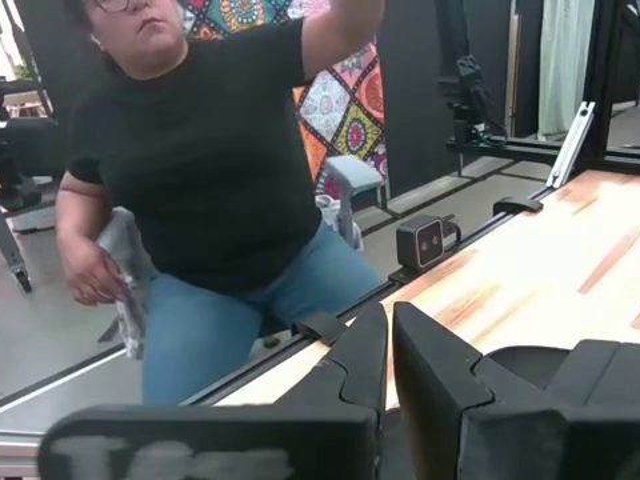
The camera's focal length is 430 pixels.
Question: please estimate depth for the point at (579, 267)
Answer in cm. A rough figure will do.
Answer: 42

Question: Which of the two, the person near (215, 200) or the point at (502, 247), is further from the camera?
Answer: person near (215, 200)

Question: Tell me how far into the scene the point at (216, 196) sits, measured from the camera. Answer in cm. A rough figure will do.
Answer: 60

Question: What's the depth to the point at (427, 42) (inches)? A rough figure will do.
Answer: 100

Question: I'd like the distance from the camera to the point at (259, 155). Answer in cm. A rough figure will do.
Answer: 60

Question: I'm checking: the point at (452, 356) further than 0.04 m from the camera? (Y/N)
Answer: Y

